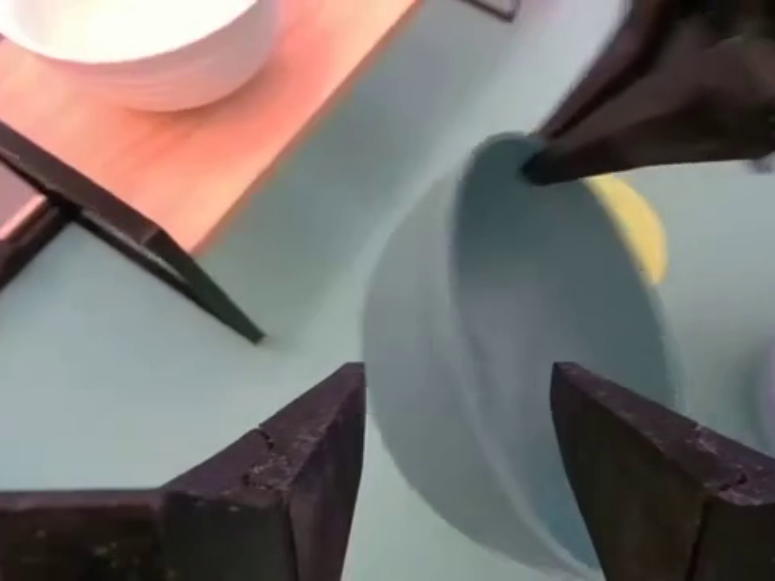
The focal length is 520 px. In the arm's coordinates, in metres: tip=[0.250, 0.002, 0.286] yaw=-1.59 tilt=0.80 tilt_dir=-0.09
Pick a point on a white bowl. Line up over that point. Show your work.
White bowl: pixel (160, 54)
Where the gripper would land: (447, 409)
Error right in the image: about -0.114 m
Error up in the image: about 0.162 m
Image right, in the arm's axes = (cos(yaw), sin(yaw)) = (cos(-1.59), sin(-1.59)) = (-0.019, -1.000)
Image up, in the arm's axes = (-sin(yaw), cos(yaw)) = (1.000, -0.019)
Move = error right * image right + error up * image up = -0.114 * (-0.019, -1.000) + 0.162 * (1.000, -0.019) = (0.164, 0.111) m
Goal = tip + move = (0.250, 0.002) + (0.164, 0.111) = (0.414, 0.113) m
Length of the move = sqrt(0.164^2 + 0.111^2) = 0.198 m
Already lined up (within 0.02 m)? 0.198 >= 0.02, so no
